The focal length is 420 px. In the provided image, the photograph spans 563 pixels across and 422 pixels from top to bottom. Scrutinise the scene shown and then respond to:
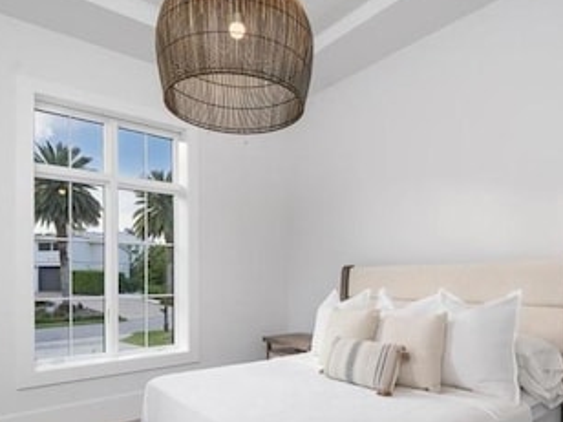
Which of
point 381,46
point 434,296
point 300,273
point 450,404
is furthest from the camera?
point 300,273

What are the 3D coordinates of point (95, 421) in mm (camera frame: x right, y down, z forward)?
(-1438, 1662, 3081)

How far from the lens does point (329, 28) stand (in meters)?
3.61

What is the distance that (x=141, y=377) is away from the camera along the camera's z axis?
3.39 metres

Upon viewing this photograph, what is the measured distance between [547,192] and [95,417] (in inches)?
140

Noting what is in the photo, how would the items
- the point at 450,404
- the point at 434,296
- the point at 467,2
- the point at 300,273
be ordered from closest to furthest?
the point at 450,404 < the point at 434,296 < the point at 467,2 < the point at 300,273

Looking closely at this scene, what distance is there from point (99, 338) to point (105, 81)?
6.83 ft

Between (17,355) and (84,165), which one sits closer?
(17,355)

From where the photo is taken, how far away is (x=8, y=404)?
2.79 metres

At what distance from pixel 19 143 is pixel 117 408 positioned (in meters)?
2.11

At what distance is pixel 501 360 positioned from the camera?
6.28 feet

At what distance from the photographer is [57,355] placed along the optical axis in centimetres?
317

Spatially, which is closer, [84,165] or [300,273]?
[84,165]

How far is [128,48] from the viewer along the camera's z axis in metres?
3.65

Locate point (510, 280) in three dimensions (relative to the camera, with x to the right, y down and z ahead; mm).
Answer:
(1411, 449, 2479)

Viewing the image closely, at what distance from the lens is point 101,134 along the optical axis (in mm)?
3658

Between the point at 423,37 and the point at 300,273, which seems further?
the point at 300,273

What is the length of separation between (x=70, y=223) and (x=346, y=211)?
2330 millimetres

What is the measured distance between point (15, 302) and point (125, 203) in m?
1.14

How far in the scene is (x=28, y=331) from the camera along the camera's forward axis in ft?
9.61

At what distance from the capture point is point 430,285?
9.35 feet

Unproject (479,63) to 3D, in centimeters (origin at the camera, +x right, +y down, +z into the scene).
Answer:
(138, -98, 306)

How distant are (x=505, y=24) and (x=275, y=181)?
2350 millimetres
